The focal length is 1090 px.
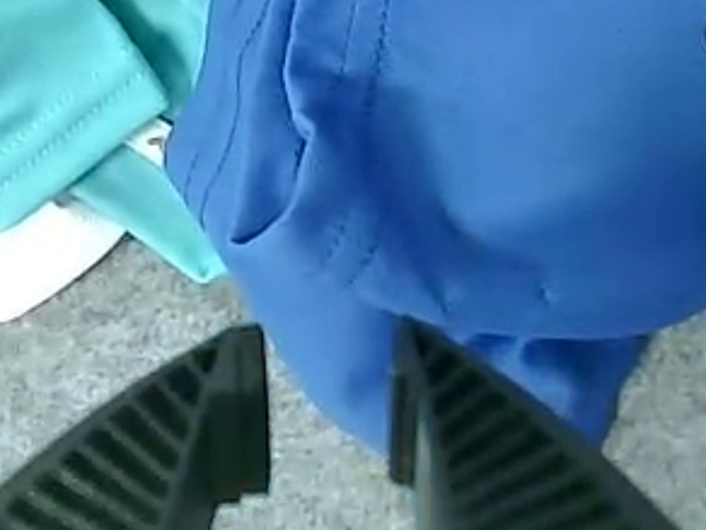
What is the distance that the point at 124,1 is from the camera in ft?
0.872

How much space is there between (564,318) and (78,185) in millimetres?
132

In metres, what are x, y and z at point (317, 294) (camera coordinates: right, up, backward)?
(-0.007, -0.006, -0.220)

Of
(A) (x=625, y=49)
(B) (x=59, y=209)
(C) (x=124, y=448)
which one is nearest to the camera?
(C) (x=124, y=448)

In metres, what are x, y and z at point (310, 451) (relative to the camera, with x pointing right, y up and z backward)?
(-0.010, -0.046, -0.274)

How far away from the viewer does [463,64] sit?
19.9 centimetres

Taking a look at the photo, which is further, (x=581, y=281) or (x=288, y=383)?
(x=288, y=383)

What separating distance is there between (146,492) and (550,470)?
0.123ft

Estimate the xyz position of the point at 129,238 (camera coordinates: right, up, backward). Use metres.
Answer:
(-0.060, 0.007, -0.290)

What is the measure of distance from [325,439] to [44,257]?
0.085 metres

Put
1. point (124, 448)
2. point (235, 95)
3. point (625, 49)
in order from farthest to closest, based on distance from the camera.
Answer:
point (235, 95), point (625, 49), point (124, 448)

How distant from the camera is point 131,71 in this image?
10.24 inches

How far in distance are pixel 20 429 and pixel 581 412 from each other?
0.157 m

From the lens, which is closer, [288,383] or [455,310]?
[455,310]

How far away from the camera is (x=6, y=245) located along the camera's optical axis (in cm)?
27.8

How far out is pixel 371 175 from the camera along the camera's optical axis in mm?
197

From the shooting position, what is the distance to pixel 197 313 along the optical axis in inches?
11.16

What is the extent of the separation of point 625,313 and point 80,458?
0.125 m

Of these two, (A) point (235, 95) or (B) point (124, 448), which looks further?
(A) point (235, 95)

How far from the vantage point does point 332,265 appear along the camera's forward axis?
0.614 feet

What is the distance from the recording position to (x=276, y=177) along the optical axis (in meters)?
0.207

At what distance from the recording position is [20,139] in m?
0.263

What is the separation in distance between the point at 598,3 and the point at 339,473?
0.135m
